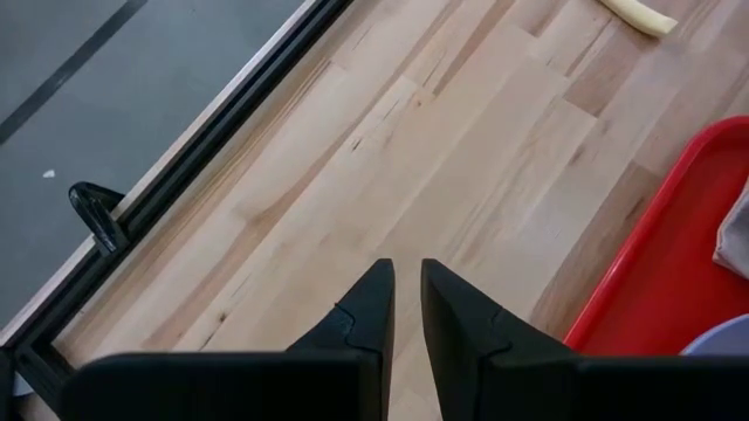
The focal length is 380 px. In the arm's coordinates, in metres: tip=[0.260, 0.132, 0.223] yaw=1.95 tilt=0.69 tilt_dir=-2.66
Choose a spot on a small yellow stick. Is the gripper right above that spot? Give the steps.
Small yellow stick: pixel (653, 22)
Spot straight below the gripper: (411, 323)
Gap right in the picture: about 0.240 m
Gap up in the picture: about 0.272 m
Picture right, in the arm's axes = (cos(yaw), sin(yaw)) = (cos(1.95), sin(1.95)) = (-0.370, 0.929)
Picture up, in the arm's axes = (-sin(yaw), cos(yaw)) = (-0.929, -0.370)
Move = gap right * picture right + gap up * picture up = 0.240 * (-0.370, 0.929) + 0.272 * (-0.929, -0.370) = (-0.341, 0.122) m
Goal = tip + move = (0.260, 0.132) + (-0.341, 0.122) = (-0.081, 0.254) m
Distance to move = sqrt((-0.341)^2 + 0.122^2) = 0.362 m
Lined up (within 0.02 m)? 0.362 >= 0.02, so no
